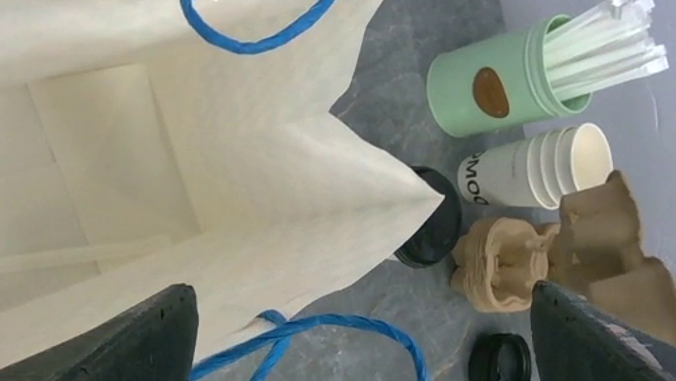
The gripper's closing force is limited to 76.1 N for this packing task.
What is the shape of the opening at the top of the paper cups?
The opening of the cups is round.
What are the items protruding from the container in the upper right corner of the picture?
Wrapped straws
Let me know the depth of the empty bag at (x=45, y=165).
Roughly 0.425 m
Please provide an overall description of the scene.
An open, pale paper bag with blue rope handles occupies the left side of the view, above a grey surface. To the right are a green container holding wrapped straws, a stack of white paper cups, brown molded-pulp carriers and dark round objects. Dark gripper fingers are visible at the lower edges of the image.
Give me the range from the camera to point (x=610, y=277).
Roughly 0.380 m
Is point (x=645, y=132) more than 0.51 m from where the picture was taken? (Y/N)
Y
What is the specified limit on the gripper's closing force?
76.1 N
